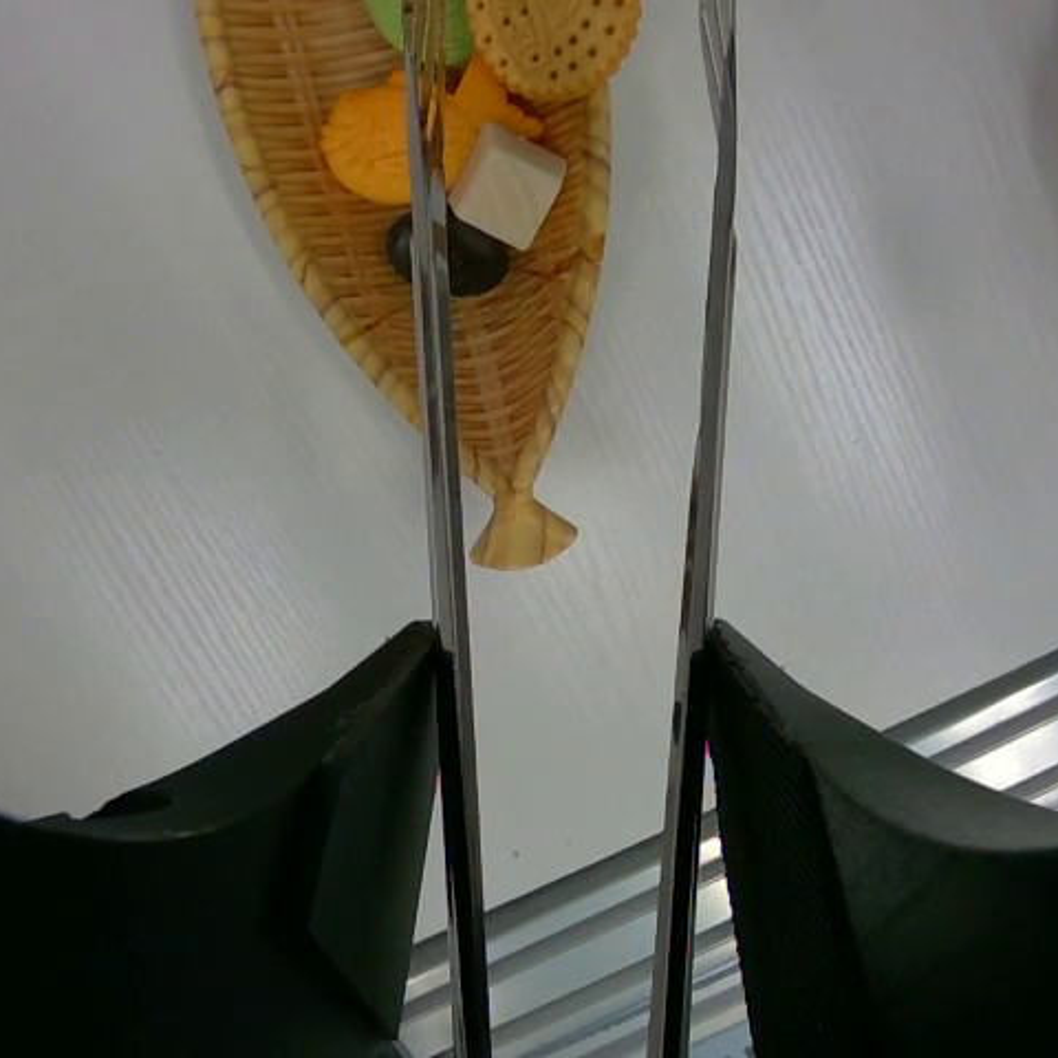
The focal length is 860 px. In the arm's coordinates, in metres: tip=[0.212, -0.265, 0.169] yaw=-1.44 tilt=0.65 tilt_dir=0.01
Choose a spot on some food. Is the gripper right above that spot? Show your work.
Food: pixel (554, 54)
Going straight down, the gripper lands at: (537, 516)
Error right in the picture ≈ 0.007 m
Error up in the picture ≈ 0.127 m
Picture right, in the arm's axes = (cos(yaw), sin(yaw)) = (cos(-1.44), sin(-1.44)) = (0.130, -0.991)
Picture up, in the arm's axes = (-sin(yaw), cos(yaw)) = (0.991, 0.130)
Move = error right * picture right + error up * picture up = 0.007 * (0.130, -0.991) + 0.127 * (0.991, 0.130) = (0.127, 0.010) m
Goal = tip + move = (0.212, -0.265) + (0.127, 0.010) = (0.339, -0.255) m
Distance to move = sqrt(0.127^2 + 0.010^2) = 0.127 m
Lined up (within 0.02 m)? 0.127 >= 0.02, so no
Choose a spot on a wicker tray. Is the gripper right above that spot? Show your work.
Wicker tray: pixel (283, 56)
Going straight down, the gripper lands at: (537, 516)
Error right in the picture ≈ -0.070 m
Error up in the picture ≈ 0.130 m
Picture right, in the arm's axes = (cos(yaw), sin(yaw)) = (cos(-1.44), sin(-1.44)) = (0.130, -0.991)
Picture up, in the arm's axes = (-sin(yaw), cos(yaw)) = (0.991, 0.130)
Move = error right * picture right + error up * picture up = -0.070 * (0.130, -0.991) + 0.130 * (0.991, 0.130) = (0.120, 0.086) m
Goal = tip + move = (0.212, -0.265) + (0.120, 0.086) = (0.332, -0.179) m
Distance to move = sqrt(0.120^2 + 0.086^2) = 0.148 m
Lined up (within 0.02 m)? 0.148 >= 0.02, so no
